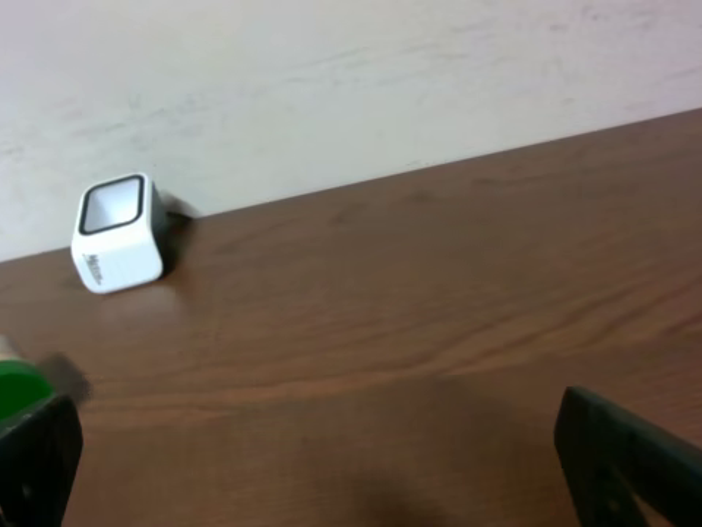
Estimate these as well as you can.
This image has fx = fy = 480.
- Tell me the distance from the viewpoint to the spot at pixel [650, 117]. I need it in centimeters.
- Maybe 60.1 centimeters.
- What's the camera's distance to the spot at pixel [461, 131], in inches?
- The depth is 22.9 inches.
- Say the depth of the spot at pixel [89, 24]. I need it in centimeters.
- Maybe 48.0 centimeters.
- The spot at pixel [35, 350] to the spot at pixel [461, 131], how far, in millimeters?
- roughly 518 millimeters
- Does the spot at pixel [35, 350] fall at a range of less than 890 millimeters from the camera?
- Yes
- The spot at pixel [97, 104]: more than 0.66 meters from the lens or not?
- No
